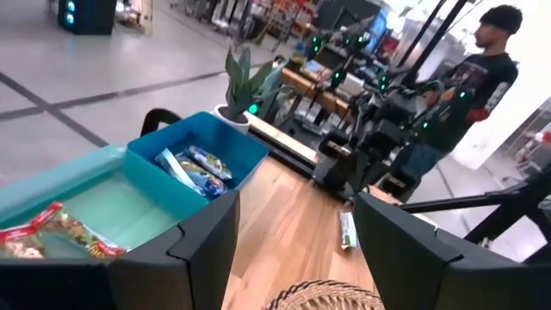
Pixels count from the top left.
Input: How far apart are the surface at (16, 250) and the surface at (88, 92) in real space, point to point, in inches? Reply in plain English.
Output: The actual distance between the surface at (16, 250) and the surface at (88, 92) is close to 86.9 in.
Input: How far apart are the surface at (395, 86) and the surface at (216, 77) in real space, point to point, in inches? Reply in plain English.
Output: The actual distance between the surface at (395, 86) and the surface at (216, 77) is close to 124.1 in.
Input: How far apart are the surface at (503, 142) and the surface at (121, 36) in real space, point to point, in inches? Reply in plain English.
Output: The actual distance between the surface at (503, 142) and the surface at (121, 36) is close to 204.9 in.
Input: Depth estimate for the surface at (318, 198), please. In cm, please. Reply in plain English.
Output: In this image, the depth of the surface at (318, 198) is roughly 71.0 cm.
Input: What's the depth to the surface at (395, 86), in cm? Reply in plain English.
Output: The camera sees the surface at (395, 86) at a depth of 56.7 cm.
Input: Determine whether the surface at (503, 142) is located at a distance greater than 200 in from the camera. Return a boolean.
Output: False
